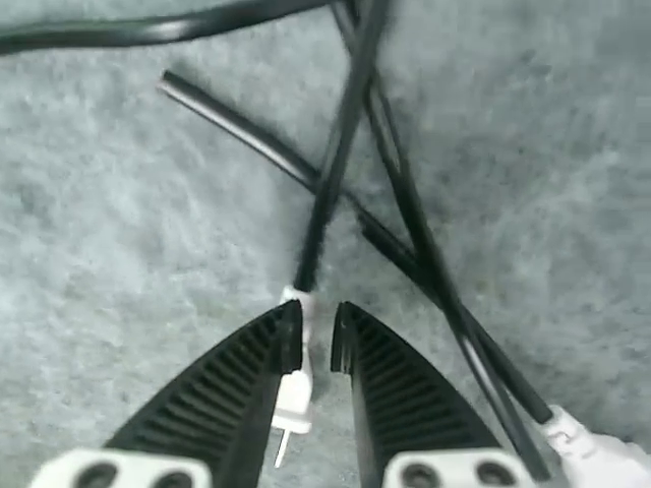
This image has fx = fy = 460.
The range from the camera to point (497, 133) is 11.1 centimeters.
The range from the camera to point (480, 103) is 10.9 centimeters.
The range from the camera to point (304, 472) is 14.7 centimeters.
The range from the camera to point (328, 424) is 14.0 centimeters.
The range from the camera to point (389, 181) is 11.5 centimeters.
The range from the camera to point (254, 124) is 11.1 centimeters.
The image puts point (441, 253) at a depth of 12.1 centimeters.
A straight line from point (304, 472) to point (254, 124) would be 10.9 centimeters long.
